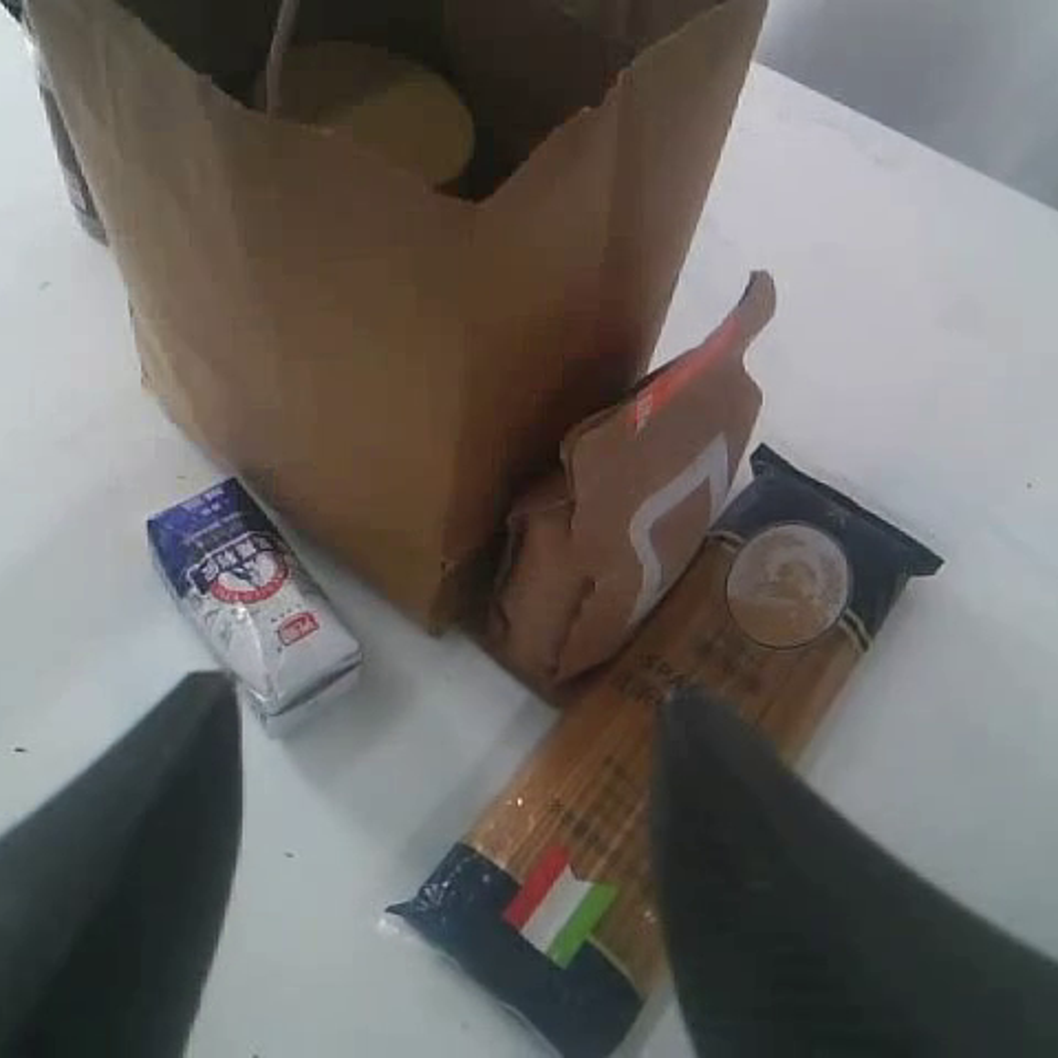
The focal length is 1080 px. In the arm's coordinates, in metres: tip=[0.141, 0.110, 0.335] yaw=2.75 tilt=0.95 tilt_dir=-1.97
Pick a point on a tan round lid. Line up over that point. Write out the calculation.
Tan round lid: pixel (382, 100)
Where the gripper would land: below the image
Gap right in the image ≈ -0.026 m
Gap up in the image ≈ 0.342 m
Image right, in the arm's axes = (cos(yaw), sin(yaw)) = (cos(2.75), sin(2.75)) = (-0.924, 0.382)
Image up, in the arm's axes = (-sin(yaw), cos(yaw)) = (-0.382, -0.924)
Move = gap right · image right + gap up · image up = -0.026 · (-0.924, 0.382) + 0.342 · (-0.382, -0.924) = (-0.107, -0.326) m
Goal = tip + move = (0.141, 0.110) + (-0.107, -0.326) = (0.034, -0.216) m
Length of the move = √((-0.107)² + (-0.326)²) = 0.343 m
Already lined up (within 0.02 m)? 0.343 ≥ 0.02, so no
